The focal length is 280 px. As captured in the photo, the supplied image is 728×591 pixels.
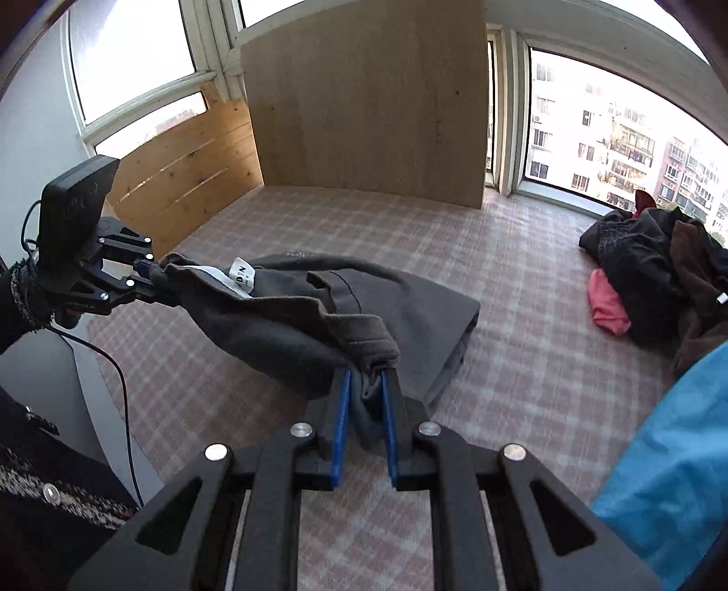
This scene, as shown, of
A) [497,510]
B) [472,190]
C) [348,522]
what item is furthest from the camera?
[472,190]

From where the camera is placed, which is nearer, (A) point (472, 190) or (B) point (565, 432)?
(B) point (565, 432)

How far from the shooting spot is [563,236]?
14.71 inches

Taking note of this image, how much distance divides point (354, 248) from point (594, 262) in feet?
1.25

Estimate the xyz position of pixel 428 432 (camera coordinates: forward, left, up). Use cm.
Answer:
(7.8, -1.9, -4.0)

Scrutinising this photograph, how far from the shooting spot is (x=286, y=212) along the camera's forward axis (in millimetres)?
497

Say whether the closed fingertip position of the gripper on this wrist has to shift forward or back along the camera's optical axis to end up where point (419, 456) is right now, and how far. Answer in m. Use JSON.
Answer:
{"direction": "back", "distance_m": 0.057}

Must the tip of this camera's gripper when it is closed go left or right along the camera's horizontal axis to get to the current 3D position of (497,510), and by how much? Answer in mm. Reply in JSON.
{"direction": "right", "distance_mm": 36}

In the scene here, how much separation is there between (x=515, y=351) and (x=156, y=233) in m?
0.78

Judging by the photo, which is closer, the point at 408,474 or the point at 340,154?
the point at 408,474

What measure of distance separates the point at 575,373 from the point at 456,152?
15.53 inches

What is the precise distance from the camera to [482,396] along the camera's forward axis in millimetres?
235

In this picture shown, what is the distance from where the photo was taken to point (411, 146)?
45.7 centimetres

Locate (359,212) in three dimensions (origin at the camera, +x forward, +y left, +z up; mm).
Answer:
(464, 10, 153)

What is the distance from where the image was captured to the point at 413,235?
404 mm

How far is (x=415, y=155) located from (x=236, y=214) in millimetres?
387

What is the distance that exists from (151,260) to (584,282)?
520 mm

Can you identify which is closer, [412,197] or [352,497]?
[352,497]

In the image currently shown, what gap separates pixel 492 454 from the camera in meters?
0.07

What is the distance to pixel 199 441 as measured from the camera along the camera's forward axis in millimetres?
237

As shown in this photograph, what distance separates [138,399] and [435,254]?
1.502ft

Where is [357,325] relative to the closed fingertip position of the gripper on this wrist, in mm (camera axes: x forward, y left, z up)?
(15, 5, 24)

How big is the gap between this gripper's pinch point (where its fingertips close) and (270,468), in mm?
73

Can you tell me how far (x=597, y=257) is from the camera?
325 millimetres

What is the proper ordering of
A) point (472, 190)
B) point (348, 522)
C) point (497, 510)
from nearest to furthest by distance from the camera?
point (497, 510) → point (348, 522) → point (472, 190)

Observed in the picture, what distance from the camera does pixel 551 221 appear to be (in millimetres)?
403

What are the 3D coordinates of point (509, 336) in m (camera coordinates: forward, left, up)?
(0.272, -0.154, -0.037)
